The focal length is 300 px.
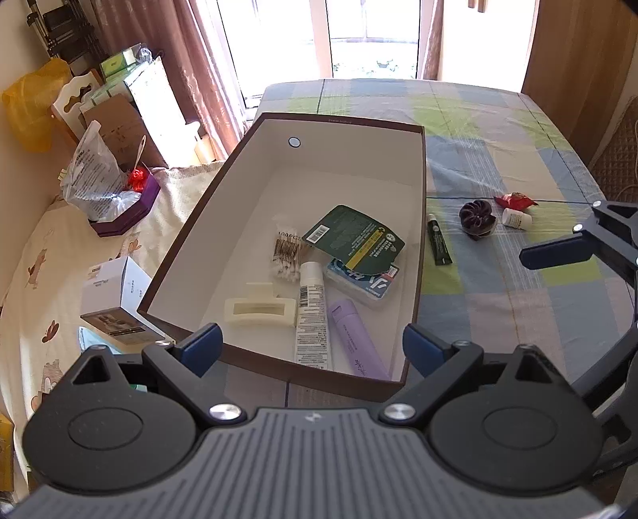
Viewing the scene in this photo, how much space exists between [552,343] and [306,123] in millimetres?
483

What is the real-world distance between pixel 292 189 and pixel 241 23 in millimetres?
1692

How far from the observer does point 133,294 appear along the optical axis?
0.56 metres

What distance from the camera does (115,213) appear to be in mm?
845

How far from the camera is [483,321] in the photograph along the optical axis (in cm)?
33.0

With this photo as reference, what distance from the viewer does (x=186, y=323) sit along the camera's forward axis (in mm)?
333

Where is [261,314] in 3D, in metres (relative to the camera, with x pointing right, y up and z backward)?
(-0.060, -0.069, -0.337)

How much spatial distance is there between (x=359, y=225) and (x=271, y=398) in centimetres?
24.5

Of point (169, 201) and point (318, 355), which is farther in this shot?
point (169, 201)

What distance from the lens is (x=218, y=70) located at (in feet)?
4.64

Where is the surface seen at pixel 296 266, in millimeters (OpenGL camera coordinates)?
(-20, -15, -380)

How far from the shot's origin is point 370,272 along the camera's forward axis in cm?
34.6

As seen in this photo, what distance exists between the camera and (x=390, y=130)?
15.55 inches

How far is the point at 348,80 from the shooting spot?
71.3 centimetres

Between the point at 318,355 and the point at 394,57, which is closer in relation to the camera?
the point at 318,355

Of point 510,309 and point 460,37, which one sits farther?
point 460,37

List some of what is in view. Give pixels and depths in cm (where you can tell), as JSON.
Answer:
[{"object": "overexposed glass windows", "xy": [375, 36]}, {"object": "checked cloth-covered desk", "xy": [490, 132], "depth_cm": 54.7}]

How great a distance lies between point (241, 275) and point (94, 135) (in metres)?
0.89
